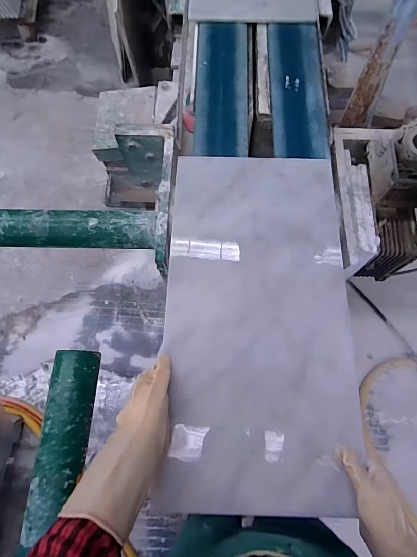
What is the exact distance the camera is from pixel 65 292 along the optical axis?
54.09 inches

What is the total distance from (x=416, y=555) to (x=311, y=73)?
0.861 m

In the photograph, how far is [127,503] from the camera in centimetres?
36.2

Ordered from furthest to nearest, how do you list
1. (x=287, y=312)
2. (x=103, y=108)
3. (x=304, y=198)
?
1. (x=103, y=108)
2. (x=304, y=198)
3. (x=287, y=312)

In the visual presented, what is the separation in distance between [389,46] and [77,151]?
1.394m

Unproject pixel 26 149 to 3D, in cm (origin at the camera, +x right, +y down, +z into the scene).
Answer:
(-85.1, -60.2, 158.7)

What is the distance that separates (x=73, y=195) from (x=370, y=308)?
1.385 metres

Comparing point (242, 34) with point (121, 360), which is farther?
point (121, 360)

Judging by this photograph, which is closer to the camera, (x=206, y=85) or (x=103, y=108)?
(x=206, y=85)

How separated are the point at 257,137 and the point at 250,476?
0.706 meters

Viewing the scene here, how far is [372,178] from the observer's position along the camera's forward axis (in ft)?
2.170

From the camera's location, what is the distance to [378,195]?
2.048 ft

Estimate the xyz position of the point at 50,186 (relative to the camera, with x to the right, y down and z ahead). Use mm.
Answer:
(-722, -418, 1543)

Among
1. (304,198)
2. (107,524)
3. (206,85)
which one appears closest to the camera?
(107,524)

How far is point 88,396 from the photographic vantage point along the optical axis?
0.641 metres

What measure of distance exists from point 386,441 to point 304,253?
98.7 cm

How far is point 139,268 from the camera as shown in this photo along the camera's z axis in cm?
140.5

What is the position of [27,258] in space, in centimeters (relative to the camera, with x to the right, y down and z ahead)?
(-75.9, -8.4, 141.2)

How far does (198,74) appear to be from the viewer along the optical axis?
757 millimetres

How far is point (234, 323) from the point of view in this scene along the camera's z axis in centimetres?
55.5

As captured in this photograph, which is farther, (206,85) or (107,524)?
(206,85)

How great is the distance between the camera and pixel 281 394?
19.87 inches

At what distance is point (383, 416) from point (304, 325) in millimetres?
956
